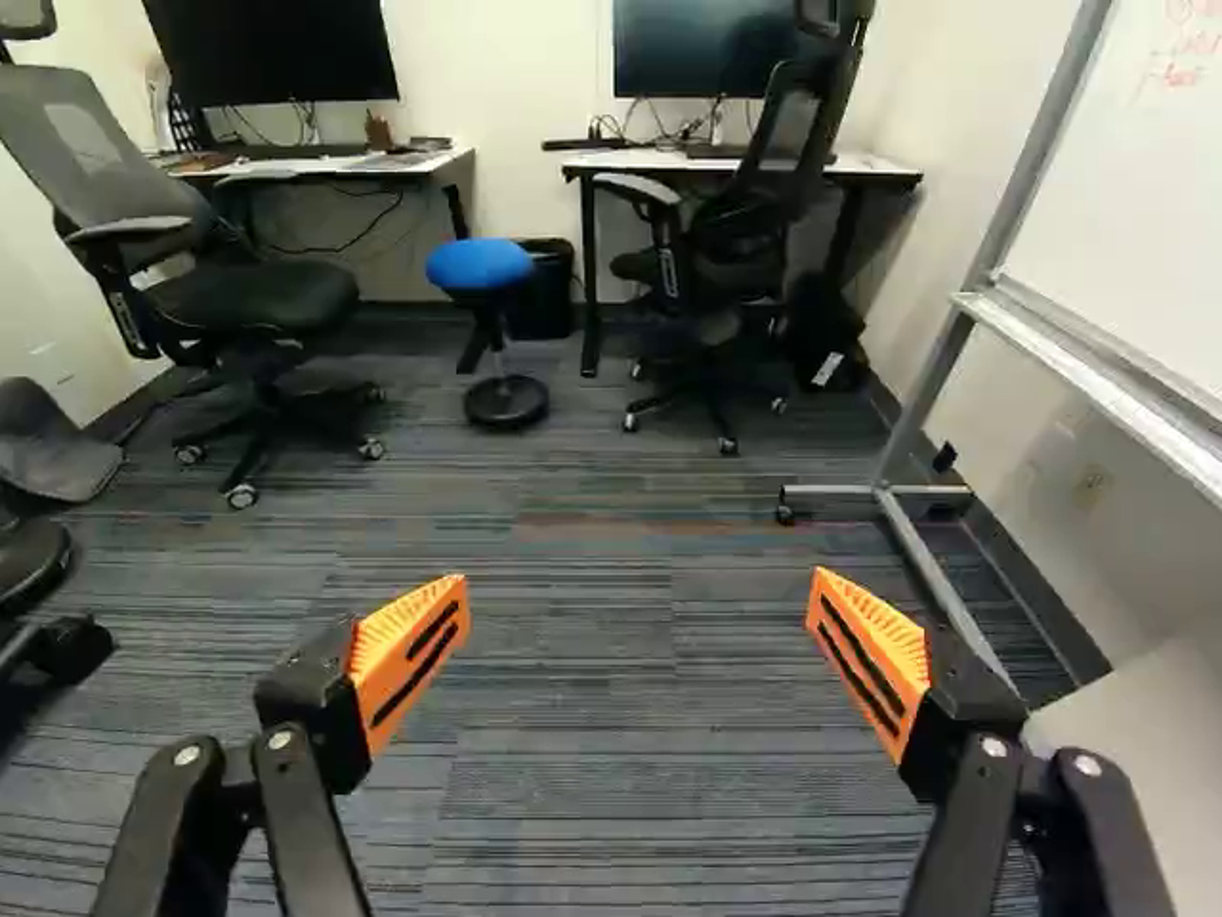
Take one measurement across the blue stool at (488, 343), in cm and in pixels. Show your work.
True size ~ 61.1 cm
Opposite edges: (477, 240), (498, 428)
Size in the image = sqrt((498 - 477)**2 + (428 - 240)**2) = 189 px
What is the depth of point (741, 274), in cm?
137.4
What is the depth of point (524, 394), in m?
1.77
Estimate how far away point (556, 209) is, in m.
2.13
